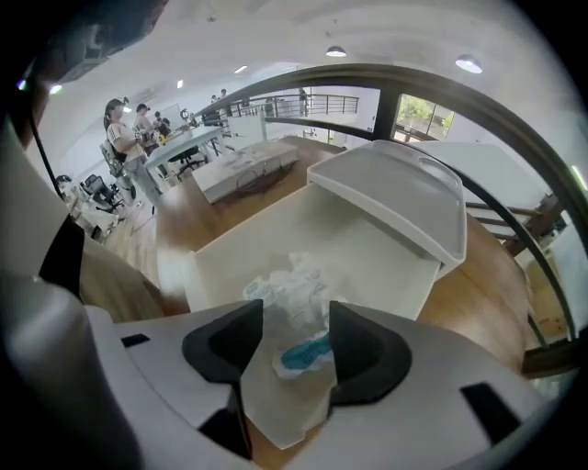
(1) Pixel [224, 176]: how much farther than pixel [222, 231]? Roughly is fine. Use a full sentence.
Solution: From the camera, pixel [224, 176] is more distant than pixel [222, 231] by 0.05m.
(2) Range to pixel [179, 216]? Roughly is fine. Use a full sentence.
Solution: In camera coordinates, pixel [179, 216] has a depth of 0.30m.
(3) Is it the case that pixel [301, 173] lies farther from the camera than pixel [261, 209]?
Solution: yes
(4) When you look at this picture and think about how far things are from the camera, which would you say is nearer, pixel [328, 147] or pixel [210, 165]? Use a full sentence.
Solution: Of pixel [328, 147] and pixel [210, 165], the shallower in depth is pixel [210, 165].
